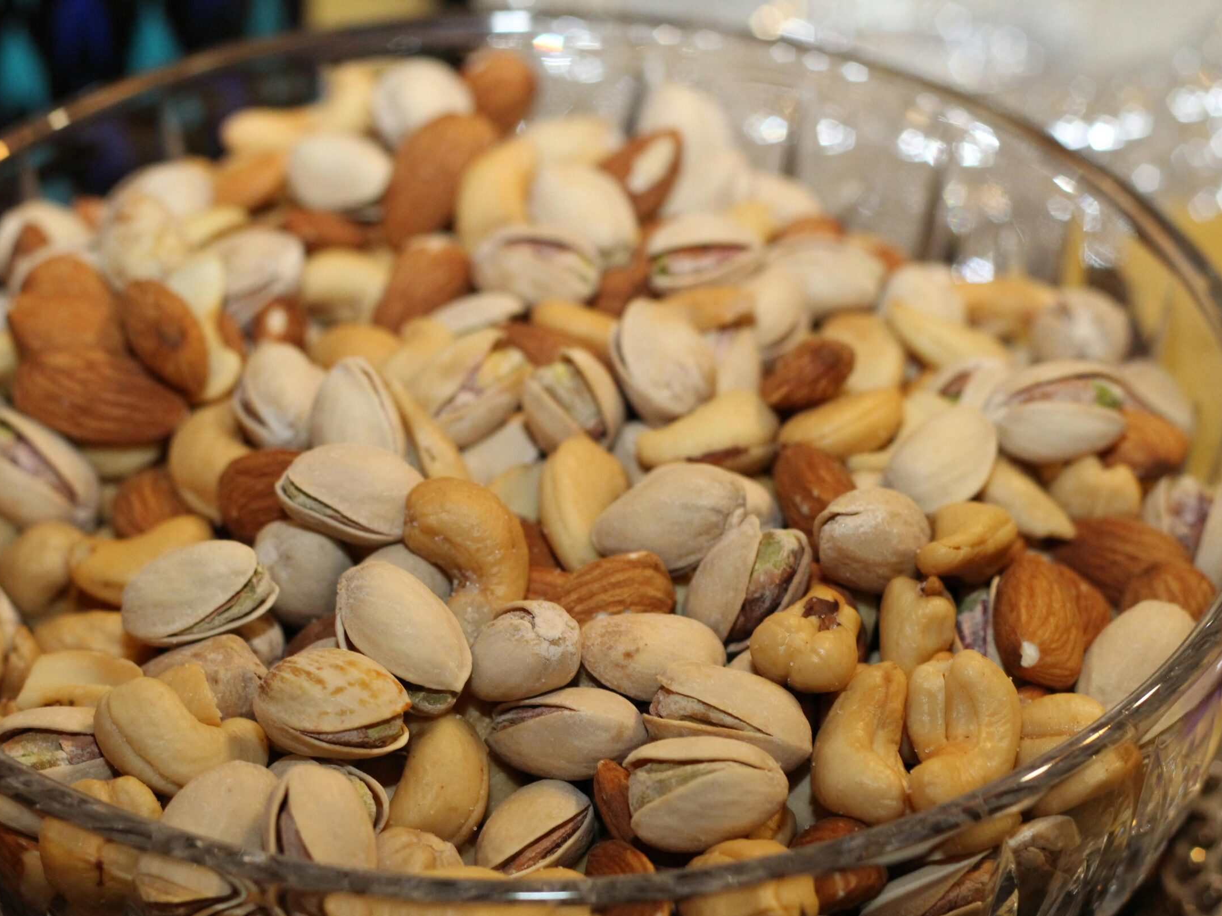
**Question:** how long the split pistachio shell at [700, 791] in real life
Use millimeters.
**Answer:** Approximately 18 mm.

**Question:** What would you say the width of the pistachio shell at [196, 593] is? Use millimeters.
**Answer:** Approximately 12 mm.

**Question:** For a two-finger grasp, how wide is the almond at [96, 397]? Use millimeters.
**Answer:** Approximately 14 mm.

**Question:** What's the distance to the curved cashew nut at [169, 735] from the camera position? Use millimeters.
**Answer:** Approximately 247 mm.

